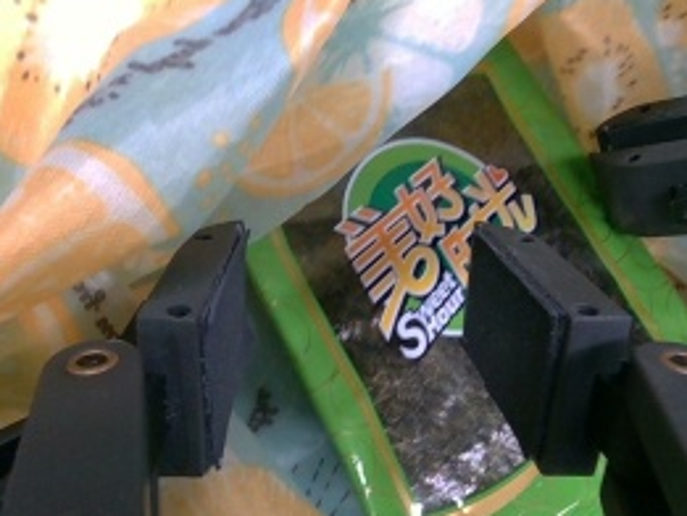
the seaweed snack packet at (422, 388) z distance from camera - 0.122 m
distance between the seaweed snack packet at (422, 388) and point (593, 311) - 0.053 m
point (675, 346) to point (417, 264) straight line - 0.066 m
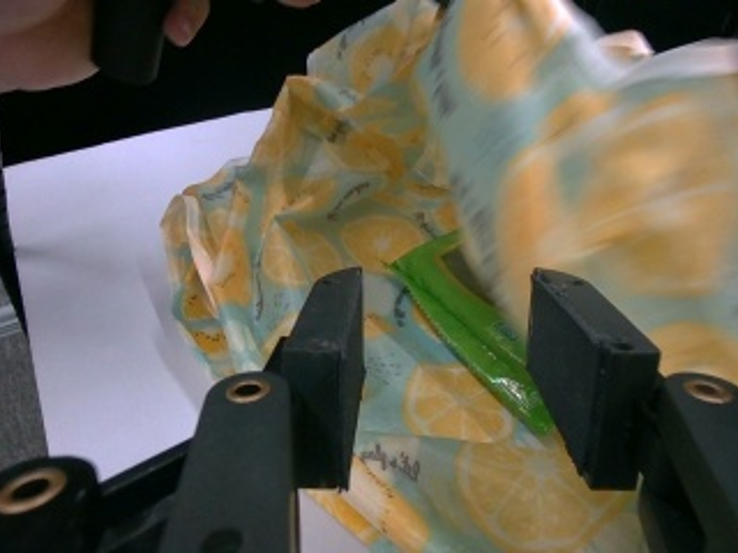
the green strip at (471, 330) z distance from camera - 0.221 m
distance between point (208, 273) and the green strip at (471, 330) - 0.121 m
point (114, 468) to point (570, 300) straight line - 0.188 m
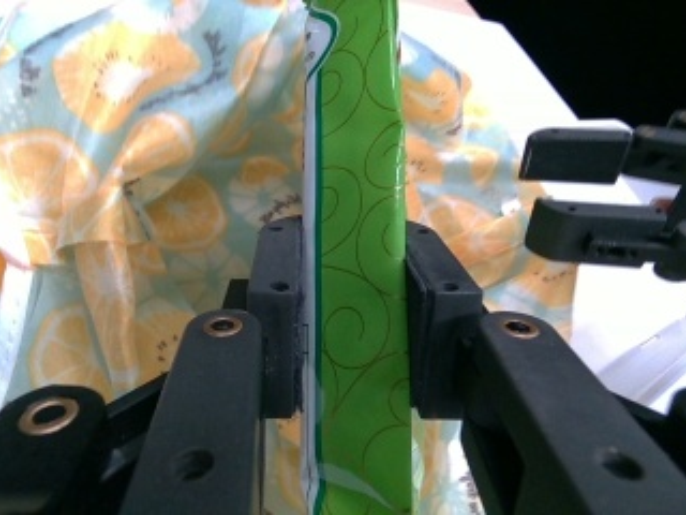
the green packet at (356, 258) z distance from camera - 0.081 m
distance between the green packet at (356, 258) and point (442, 357) - 0.022 m
point (511, 41) to point (575, 254) straight line - 0.492 m
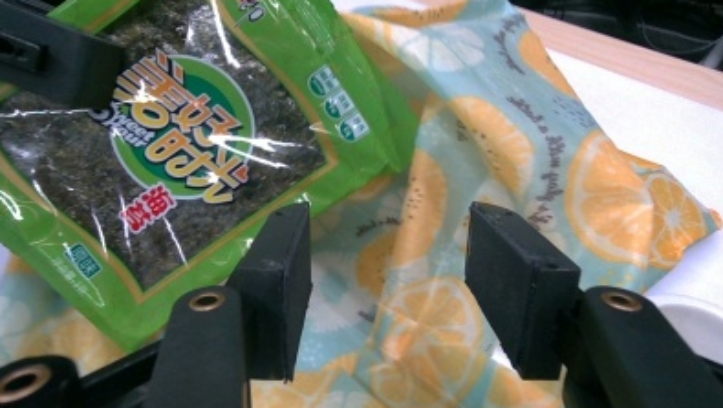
point (134, 48) z distance from camera - 0.136 m
distance between the green packet at (165, 145) and point (94, 361) - 0.100 m
point (377, 321) to point (518, 361) straight line - 0.111 m
